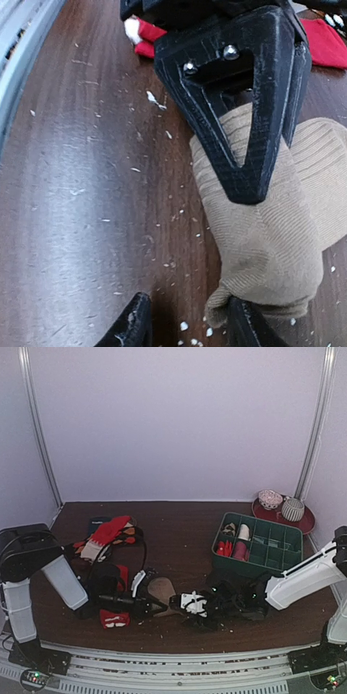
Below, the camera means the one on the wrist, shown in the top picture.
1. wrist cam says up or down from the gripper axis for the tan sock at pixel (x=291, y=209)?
up
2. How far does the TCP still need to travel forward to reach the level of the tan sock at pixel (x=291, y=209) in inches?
0.7
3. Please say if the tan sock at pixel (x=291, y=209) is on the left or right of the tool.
right
